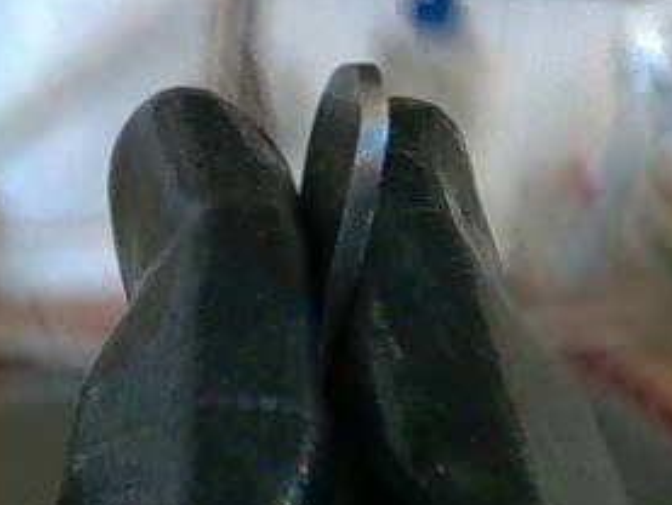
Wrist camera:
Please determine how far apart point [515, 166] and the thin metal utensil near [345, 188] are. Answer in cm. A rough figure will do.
66

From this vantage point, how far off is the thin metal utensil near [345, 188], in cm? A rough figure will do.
7

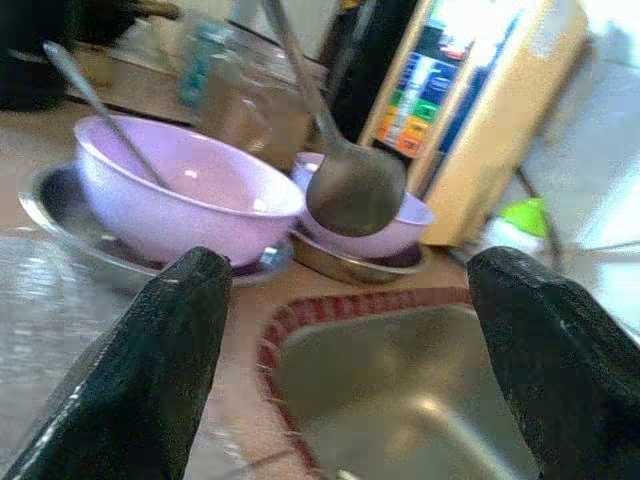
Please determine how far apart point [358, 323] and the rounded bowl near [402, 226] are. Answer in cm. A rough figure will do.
9

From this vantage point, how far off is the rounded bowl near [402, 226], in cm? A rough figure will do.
34

